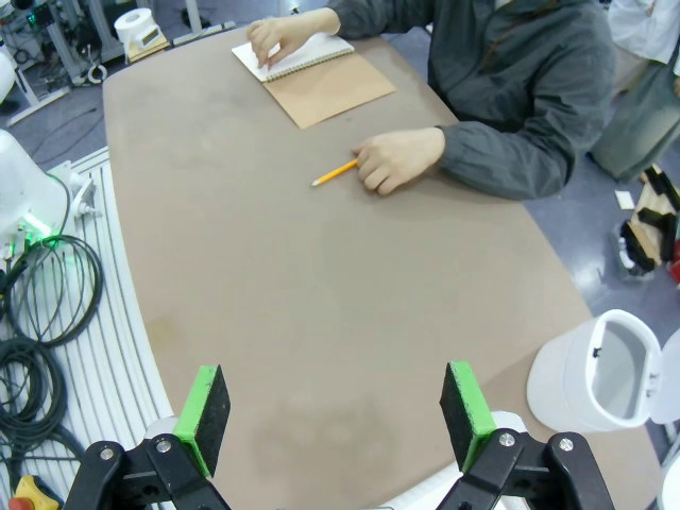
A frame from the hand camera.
1. In this picture, how far from the camera is the surface at (284, 378)?
Roughly 452 millimeters
2. How far away from the viewer does the orange pencil located at (335, 171) sit?
Roughly 567 millimeters
3. Can you tell me which is farther away, the surface at (248, 383) or the surface at (271, 208)?
The surface at (271, 208)
4. Which is the more distant of the surface at (228, 179) and the surface at (418, 36)?
The surface at (418, 36)
5. The surface at (391, 459): more than 600 millimeters from the lens or not?
No
